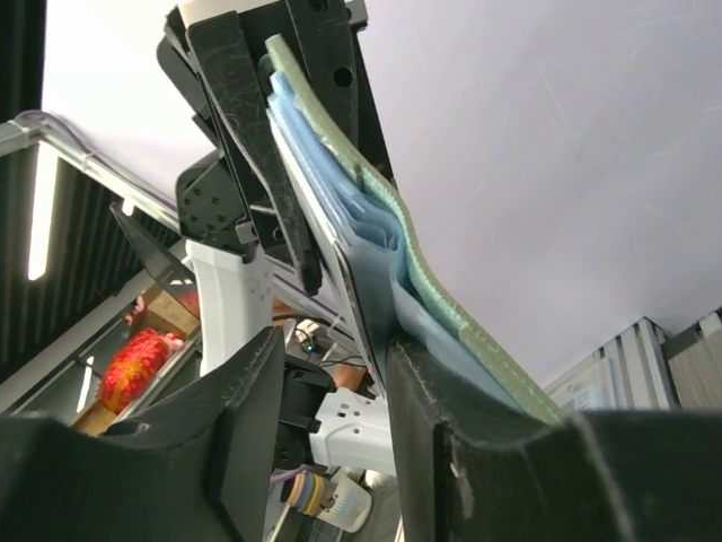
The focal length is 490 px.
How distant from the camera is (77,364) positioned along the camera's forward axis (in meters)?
4.045

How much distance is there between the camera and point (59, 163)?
2.863 meters

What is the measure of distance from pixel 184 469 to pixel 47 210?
345.9 centimetres

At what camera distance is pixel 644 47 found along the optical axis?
500 millimetres

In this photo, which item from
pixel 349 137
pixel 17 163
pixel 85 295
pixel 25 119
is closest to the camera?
pixel 349 137

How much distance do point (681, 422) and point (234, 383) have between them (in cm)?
7.8

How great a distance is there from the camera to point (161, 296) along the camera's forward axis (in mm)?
4239

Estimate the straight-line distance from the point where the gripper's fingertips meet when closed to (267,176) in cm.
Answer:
6.2

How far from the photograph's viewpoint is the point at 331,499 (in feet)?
11.363

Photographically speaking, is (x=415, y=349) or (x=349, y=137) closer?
(x=415, y=349)

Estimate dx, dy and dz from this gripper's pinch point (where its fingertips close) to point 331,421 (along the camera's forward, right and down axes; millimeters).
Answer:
(299, -19, 119)

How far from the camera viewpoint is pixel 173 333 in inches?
163.94

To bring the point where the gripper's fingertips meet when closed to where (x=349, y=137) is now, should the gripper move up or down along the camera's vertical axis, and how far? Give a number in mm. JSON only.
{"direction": "up", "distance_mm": 69}

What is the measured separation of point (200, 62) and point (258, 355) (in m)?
0.130

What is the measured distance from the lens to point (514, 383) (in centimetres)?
10.5

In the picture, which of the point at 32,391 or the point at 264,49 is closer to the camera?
the point at 264,49

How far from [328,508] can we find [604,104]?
348.0 cm

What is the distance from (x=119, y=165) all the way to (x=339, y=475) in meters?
3.247

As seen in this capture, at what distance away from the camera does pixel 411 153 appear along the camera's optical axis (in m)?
0.632

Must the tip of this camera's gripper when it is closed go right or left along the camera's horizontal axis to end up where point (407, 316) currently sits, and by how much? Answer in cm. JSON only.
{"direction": "right", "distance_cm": 2.1}

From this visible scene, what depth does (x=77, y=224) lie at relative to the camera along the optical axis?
3.367m

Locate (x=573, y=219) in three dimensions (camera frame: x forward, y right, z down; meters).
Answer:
(0.617, 0.264, -0.064)

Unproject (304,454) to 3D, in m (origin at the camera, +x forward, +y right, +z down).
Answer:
(0.446, -0.053, 0.170)

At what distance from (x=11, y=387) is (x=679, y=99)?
4.504 m

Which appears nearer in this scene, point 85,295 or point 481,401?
point 481,401

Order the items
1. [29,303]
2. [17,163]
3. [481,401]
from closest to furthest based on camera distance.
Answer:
[481,401] → [17,163] → [29,303]

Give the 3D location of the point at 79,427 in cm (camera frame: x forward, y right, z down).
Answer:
(351.6, -210.0, 116.6)
